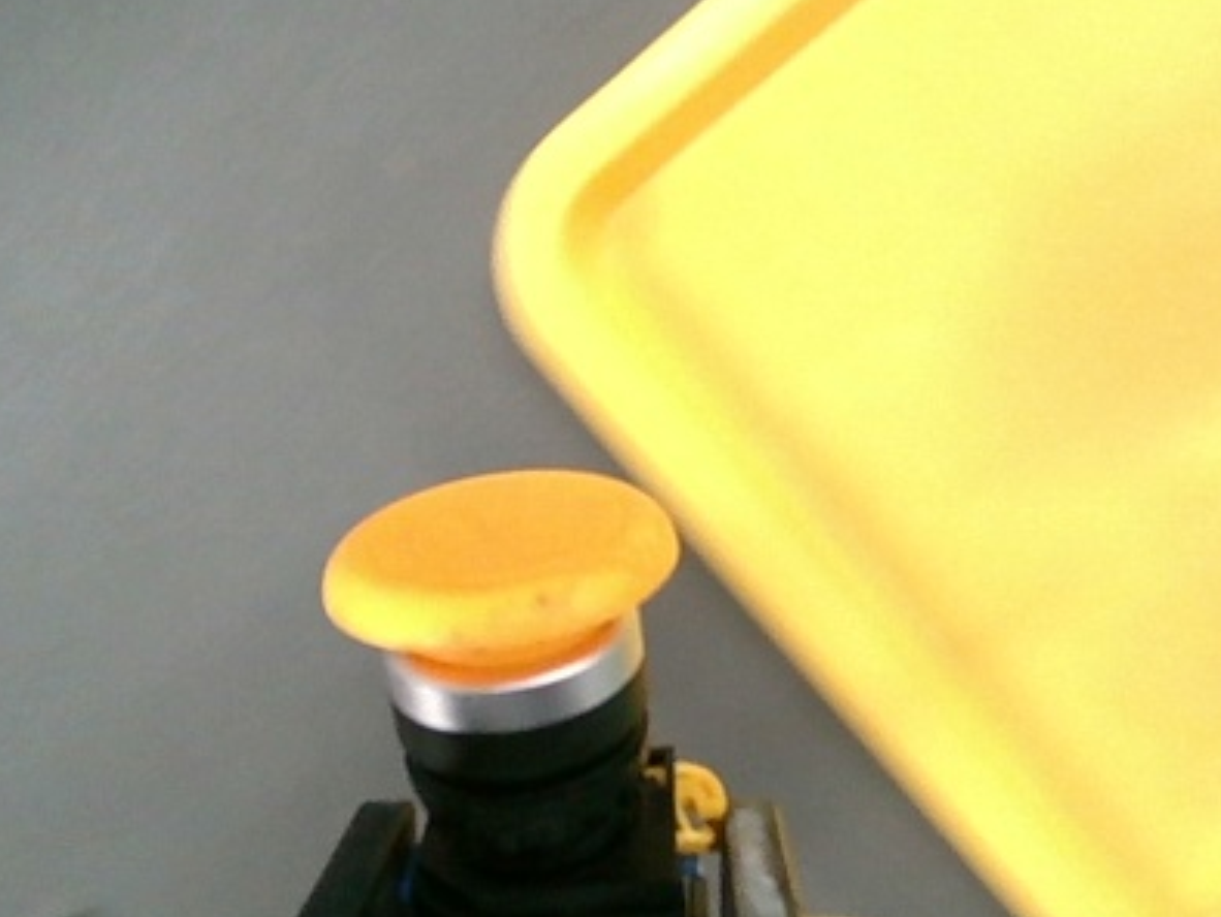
- Quick one: depth of the yellow-capped button @ column 491, row 574? (Unit: inches) Tell me briefly.
- About 5.2 inches from the camera.
- How wide is the yellow-capped button @ column 491, row 574 from the gripper's point of view? (Unit: inches) Tell me briefly.
- Approximately 1.6 inches.
